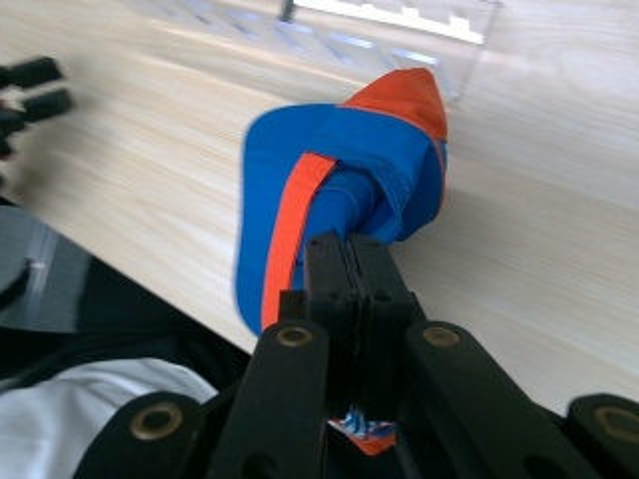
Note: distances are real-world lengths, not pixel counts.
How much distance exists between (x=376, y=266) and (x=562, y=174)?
20.5cm

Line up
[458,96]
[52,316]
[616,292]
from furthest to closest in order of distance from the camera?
[52,316]
[458,96]
[616,292]

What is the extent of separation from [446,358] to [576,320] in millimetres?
223

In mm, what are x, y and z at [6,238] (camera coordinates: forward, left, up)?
(1451, 1083, 3)

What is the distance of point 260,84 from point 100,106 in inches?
7.04

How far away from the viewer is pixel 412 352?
71 mm

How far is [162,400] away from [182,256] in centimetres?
32.1

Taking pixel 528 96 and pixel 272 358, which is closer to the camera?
pixel 272 358

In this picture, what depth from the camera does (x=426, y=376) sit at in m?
0.066

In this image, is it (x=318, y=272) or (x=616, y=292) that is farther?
(x=616, y=292)

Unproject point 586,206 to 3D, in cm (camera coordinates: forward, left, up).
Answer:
(24.7, -14.9, 1.8)

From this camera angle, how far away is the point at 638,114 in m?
0.237

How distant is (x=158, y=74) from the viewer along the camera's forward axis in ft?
1.227

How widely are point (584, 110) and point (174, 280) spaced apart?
318 mm

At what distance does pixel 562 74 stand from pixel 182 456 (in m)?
0.279

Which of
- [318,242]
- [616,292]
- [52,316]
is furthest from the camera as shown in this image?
[52,316]

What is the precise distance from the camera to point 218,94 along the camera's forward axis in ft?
1.142

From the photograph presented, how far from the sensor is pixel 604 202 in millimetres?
244

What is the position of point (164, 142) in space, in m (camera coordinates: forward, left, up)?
(0.372, 0.135, 0.084)

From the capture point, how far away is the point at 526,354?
26.2cm

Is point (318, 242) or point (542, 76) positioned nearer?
point (318, 242)

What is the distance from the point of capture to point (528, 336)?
26.1cm

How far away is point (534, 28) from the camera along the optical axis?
0.837 ft
